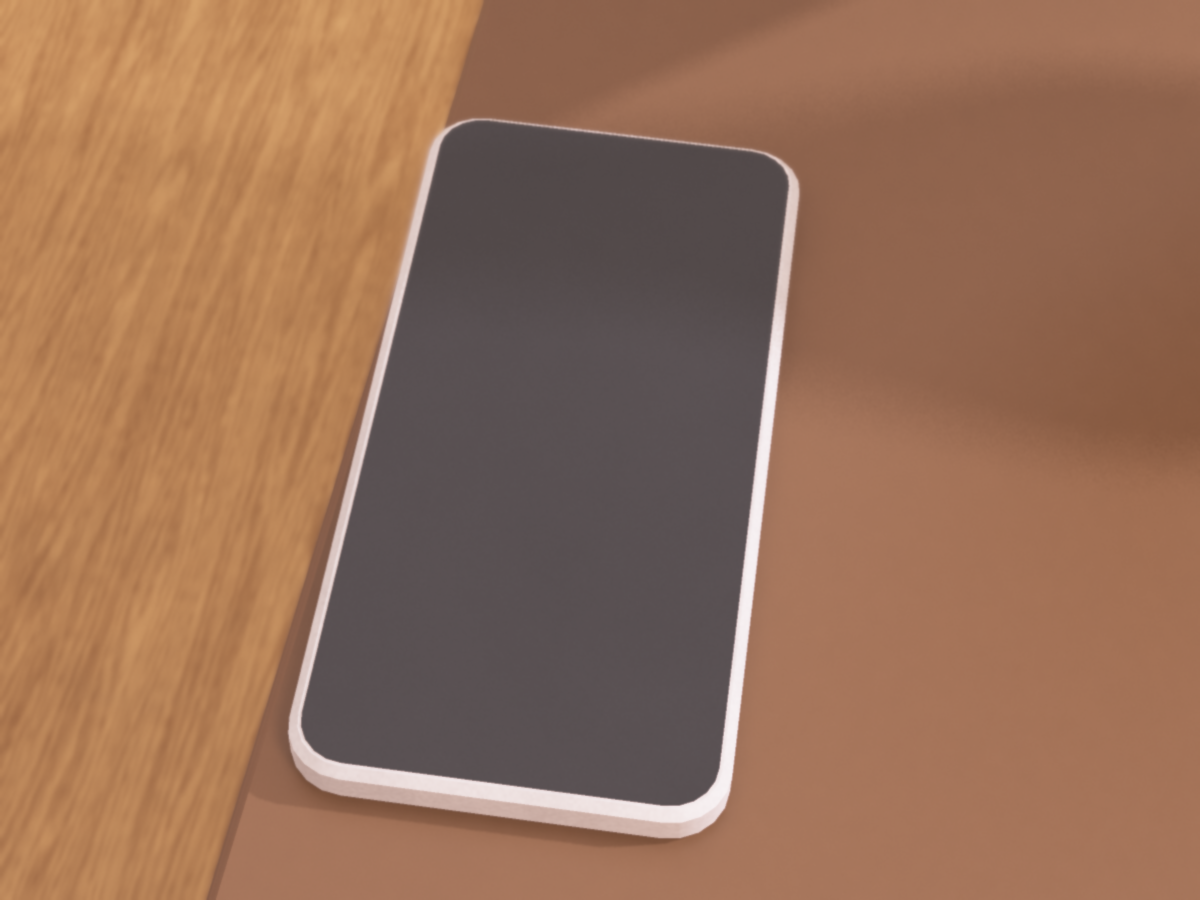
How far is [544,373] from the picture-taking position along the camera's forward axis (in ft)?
1.374

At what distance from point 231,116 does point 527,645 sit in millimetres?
1413

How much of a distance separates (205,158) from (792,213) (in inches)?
52.20

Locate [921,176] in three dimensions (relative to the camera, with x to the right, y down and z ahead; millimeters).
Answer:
(62, -52, 461)

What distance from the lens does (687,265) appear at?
43.5 centimetres

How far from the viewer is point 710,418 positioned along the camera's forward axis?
41.4 centimetres

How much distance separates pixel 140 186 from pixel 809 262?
1316 mm

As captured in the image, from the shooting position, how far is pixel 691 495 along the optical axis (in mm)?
404

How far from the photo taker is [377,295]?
64.89 inches

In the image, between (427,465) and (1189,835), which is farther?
(427,465)

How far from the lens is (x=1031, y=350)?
0.436 m

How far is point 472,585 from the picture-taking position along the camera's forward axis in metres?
0.392

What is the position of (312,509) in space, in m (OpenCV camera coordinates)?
(-0.184, 0.038, 1.538)

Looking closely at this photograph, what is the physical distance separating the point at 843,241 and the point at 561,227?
5.4 cm

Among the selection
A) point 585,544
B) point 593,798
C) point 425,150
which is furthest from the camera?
point 425,150

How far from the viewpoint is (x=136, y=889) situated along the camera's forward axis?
1.374 meters

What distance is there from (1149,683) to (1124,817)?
2.6cm

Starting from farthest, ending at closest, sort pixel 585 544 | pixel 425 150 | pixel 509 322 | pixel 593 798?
1. pixel 425 150
2. pixel 509 322
3. pixel 585 544
4. pixel 593 798

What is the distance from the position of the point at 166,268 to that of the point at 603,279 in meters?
1.265

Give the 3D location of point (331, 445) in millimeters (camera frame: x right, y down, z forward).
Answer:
(-175, -3, 1569)

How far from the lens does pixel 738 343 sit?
424 millimetres

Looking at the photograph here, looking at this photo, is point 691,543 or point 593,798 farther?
point 691,543

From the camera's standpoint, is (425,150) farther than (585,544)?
Yes
